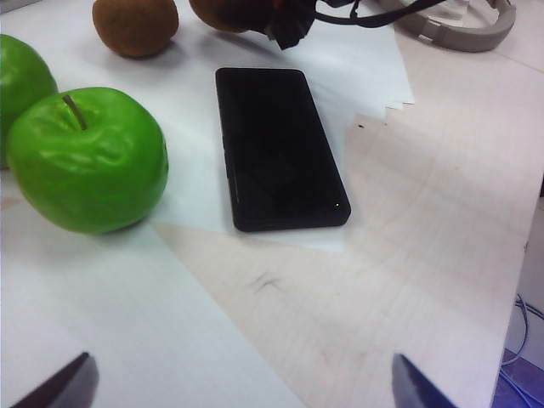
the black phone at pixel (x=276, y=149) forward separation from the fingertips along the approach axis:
205 mm
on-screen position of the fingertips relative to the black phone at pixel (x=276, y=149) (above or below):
below
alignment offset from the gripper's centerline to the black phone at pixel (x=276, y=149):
right: 5 mm / down: 23 mm
